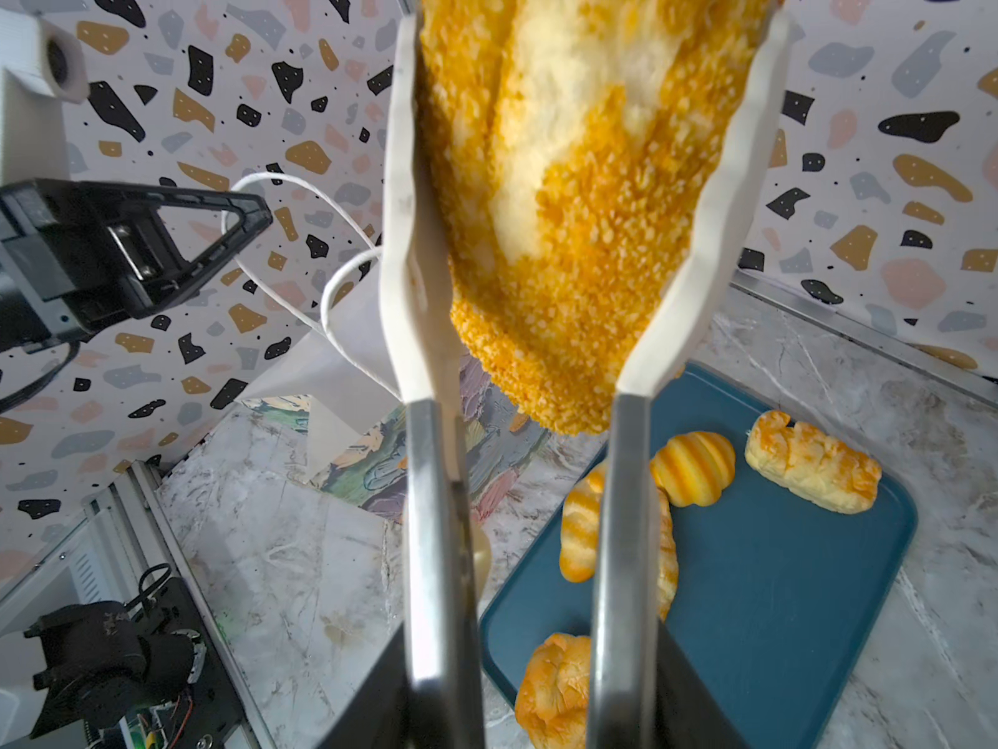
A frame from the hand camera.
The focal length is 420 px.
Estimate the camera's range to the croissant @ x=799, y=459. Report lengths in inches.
about 15.6 inches

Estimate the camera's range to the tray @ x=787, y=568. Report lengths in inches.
about 15.5 inches

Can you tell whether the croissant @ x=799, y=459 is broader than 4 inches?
no

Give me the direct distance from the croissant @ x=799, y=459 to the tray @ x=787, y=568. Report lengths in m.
about 0.097 meters

